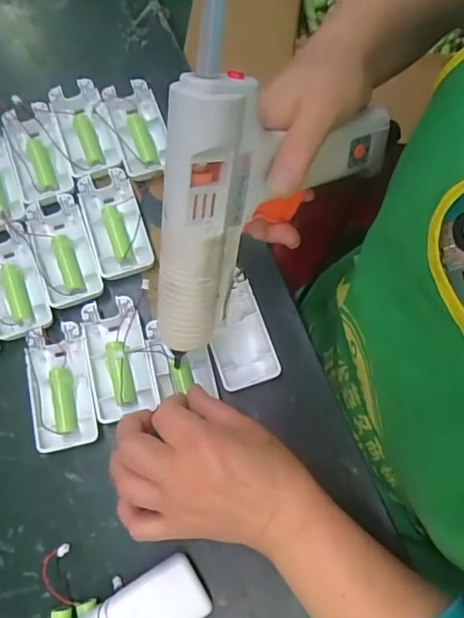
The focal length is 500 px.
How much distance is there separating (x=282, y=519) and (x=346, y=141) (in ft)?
0.802

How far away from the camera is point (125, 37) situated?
0.507 meters

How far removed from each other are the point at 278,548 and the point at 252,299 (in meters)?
0.182

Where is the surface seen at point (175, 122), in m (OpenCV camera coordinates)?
(-0.030, -0.098, 0.266)

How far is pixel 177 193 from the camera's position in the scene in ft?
0.931

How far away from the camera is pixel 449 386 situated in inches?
9.35

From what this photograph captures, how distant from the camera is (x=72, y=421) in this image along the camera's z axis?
366mm

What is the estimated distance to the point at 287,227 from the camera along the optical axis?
0.345m

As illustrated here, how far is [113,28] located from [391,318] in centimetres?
42.6

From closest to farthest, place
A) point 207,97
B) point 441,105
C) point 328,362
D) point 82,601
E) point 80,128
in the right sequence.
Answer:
point 207,97 < point 441,105 < point 82,601 < point 328,362 < point 80,128

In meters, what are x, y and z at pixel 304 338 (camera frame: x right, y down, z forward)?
(0.058, 0.024, 0.397)

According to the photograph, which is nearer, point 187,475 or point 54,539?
point 187,475

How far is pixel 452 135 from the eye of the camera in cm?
26.9

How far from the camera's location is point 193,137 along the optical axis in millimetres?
265

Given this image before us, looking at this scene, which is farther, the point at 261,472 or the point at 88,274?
the point at 88,274

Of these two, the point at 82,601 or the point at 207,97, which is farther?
the point at 82,601

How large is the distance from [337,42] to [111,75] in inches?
9.95

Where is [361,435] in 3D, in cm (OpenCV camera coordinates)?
(9.2, 9.1, 35.2)

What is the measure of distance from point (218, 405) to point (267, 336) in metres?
0.070

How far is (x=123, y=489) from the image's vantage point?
0.304 metres

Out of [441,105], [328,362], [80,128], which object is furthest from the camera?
[80,128]

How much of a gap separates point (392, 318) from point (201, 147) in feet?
0.452

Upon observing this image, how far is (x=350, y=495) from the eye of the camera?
351mm
